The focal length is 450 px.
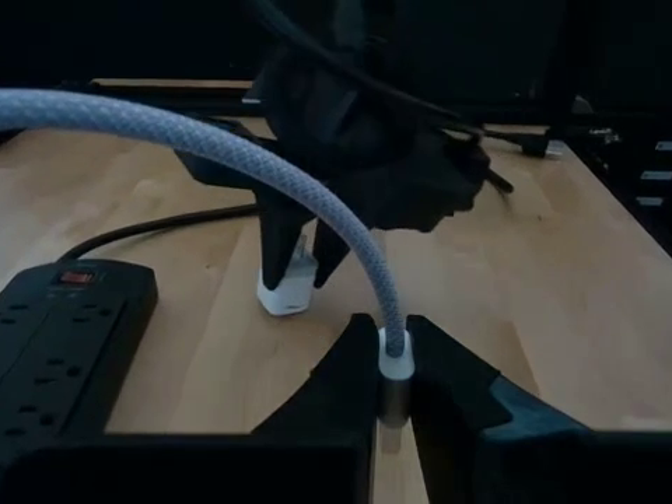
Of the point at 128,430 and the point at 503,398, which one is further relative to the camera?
the point at 128,430

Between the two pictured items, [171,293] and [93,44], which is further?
[93,44]

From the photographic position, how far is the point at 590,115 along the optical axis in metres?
0.638

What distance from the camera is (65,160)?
0.524m

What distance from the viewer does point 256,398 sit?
0.265 m

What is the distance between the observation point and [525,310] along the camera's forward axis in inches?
12.98

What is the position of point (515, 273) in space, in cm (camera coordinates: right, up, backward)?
(14.7, -1.8, -36.6)

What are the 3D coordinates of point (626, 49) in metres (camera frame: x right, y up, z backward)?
(0.386, 0.269, -0.591)

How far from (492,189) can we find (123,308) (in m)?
0.374

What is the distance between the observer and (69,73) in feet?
3.697

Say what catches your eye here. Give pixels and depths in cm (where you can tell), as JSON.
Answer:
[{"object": "USB", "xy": [174, 133]}, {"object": "black power strip", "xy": [20, 366], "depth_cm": 24.2}, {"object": "small white cube adapter", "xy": [289, 284], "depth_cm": 30.4}]

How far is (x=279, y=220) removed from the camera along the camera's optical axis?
262 millimetres

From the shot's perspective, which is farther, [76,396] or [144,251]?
[144,251]

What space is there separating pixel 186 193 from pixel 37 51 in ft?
3.206

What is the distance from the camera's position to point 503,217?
437 mm

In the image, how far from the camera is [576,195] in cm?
47.7

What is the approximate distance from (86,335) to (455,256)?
278 mm

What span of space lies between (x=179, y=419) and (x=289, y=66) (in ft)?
0.644
